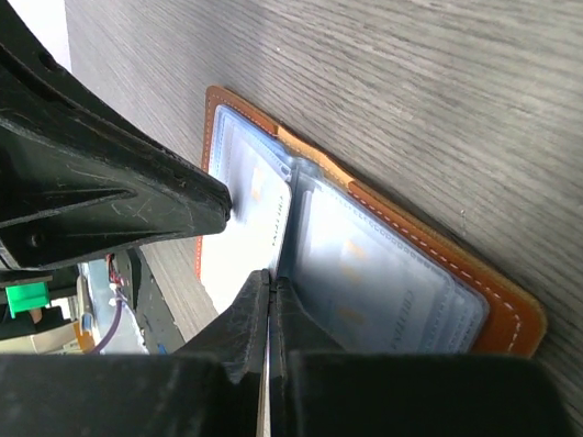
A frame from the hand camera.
### I want to know how far the surface at x=26, y=231 is from the camera.
15.3 cm.

### Tell me how far into the scene the surface at x=478, y=299 sits, measured from the camera.
8.9 cm.

### From the camera's point of view, how much farther is the surface at x=320, y=306 than the surface at x=536, y=157?
5.8 cm.

